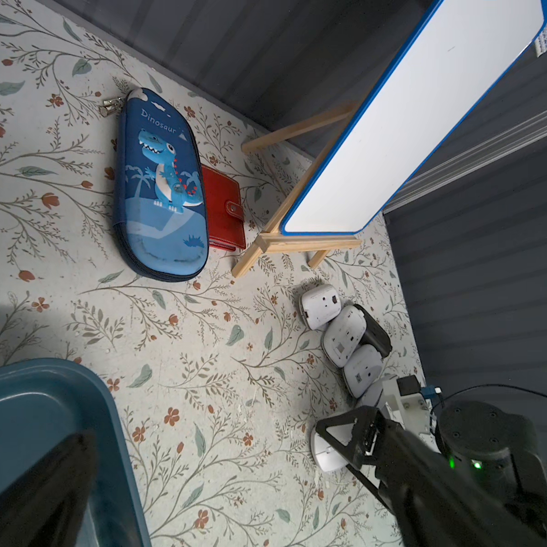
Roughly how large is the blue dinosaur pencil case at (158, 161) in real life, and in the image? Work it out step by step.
Actual size ≈ 21.9 cm
Edge pixels: (156, 94), (162, 280)
Size in the image = √((162 - 156)² + (280 - 94)²) = 186 px
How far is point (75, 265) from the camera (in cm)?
29.3
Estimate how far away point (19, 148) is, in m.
0.292
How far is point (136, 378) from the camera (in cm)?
29.8
